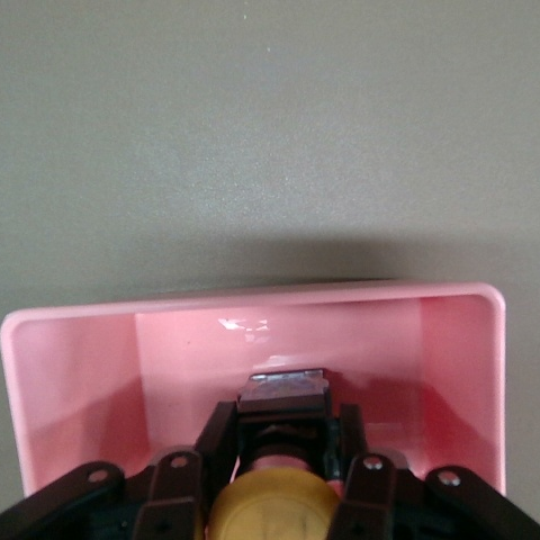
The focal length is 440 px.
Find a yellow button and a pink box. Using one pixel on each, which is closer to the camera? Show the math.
Yellow button: at (285, 503), depth ≈ 11.2 cm
Pink box: at (117, 383), depth ≈ 17.3 cm
Compare the depths: 11.2 < 17.3
Answer: yellow button
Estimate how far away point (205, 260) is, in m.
0.193
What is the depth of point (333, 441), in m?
0.149
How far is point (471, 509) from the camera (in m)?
0.097
